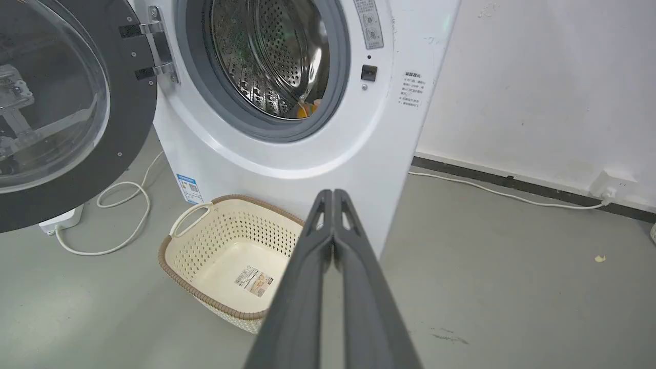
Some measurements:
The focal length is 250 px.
- nearer the camera? the spot at 84,83 or the spot at 162,197
[1] the spot at 84,83
[2] the spot at 162,197
- [1]
- Would you say the spot at 534,57 sits under 0.42 m away from the camera?
[1] No
[2] Yes
- [1]
- Check which of the spot at 374,73 and the spot at 255,128 is farther from the camera.
[1] the spot at 374,73
[2] the spot at 255,128
- [2]
- Looking at this photo, what's the depth of the spot at 519,99?
[1] 0.766 m
[2] 0.351 m
[3] 0.161 m
- [1]
- For this image, determine the depth of the spot at 506,350.
[1] 0.523 m
[2] 0.880 m
- [1]
- Checking: how far is the spot at 519,99 from the spot at 162,197?
[1] 2.270 m
[2] 1.209 m
- [2]
